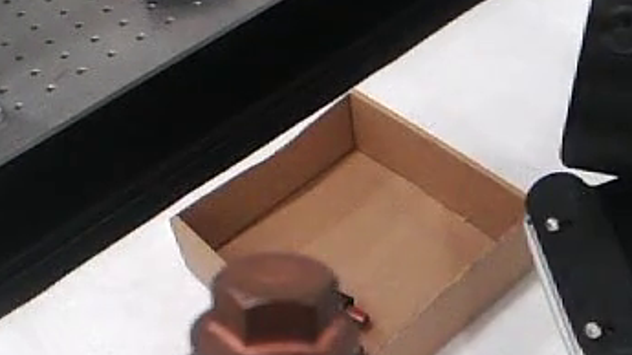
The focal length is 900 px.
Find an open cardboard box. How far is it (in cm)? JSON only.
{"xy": [451, 295], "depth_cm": 46.2}
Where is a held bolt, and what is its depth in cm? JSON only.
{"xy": [262, 315], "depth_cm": 10.0}
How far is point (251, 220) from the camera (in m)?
0.564
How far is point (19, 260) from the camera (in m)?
0.607
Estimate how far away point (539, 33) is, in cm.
64.8
